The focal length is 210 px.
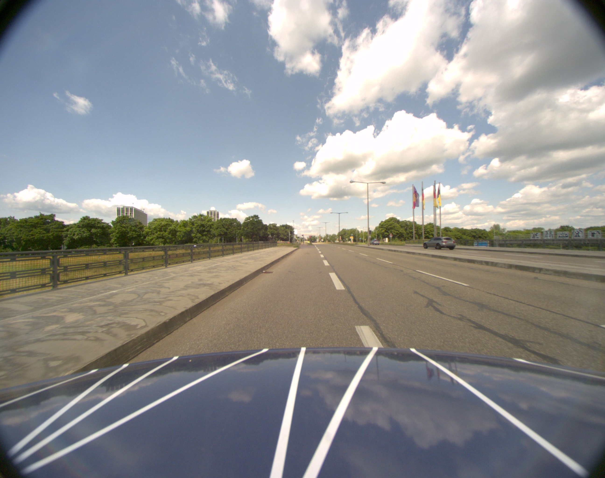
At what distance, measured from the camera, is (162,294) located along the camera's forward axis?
5.82 meters

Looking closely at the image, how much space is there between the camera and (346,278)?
887 centimetres

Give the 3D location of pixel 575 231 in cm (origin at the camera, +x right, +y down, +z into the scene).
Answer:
(4955, -174, 3881)

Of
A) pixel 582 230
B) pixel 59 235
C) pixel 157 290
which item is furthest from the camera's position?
pixel 59 235

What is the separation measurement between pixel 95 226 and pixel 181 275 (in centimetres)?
9238

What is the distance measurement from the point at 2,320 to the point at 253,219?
65.7 m

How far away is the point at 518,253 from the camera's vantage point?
68.6 feet

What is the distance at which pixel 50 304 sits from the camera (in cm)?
493

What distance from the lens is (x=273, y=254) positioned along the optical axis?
68.4ft

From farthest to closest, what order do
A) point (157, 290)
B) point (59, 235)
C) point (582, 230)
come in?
point (59, 235)
point (582, 230)
point (157, 290)

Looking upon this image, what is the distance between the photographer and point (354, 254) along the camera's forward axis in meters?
21.2

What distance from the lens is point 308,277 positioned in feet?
30.4

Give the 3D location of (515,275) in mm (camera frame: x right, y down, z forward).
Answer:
(8006, 1297, 8021)

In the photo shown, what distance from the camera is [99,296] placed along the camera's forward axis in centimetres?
556

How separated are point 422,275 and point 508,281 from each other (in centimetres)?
257

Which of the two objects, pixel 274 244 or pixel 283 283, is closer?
pixel 283 283

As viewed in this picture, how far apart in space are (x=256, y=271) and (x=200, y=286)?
349cm

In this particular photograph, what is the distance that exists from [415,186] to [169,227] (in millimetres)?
84588

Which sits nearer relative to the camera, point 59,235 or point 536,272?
point 536,272

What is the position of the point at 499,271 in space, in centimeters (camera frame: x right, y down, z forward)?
(829, 127, 901)

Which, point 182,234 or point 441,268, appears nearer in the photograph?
point 441,268

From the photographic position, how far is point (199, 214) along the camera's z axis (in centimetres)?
7591

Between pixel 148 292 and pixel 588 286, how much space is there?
12722 mm
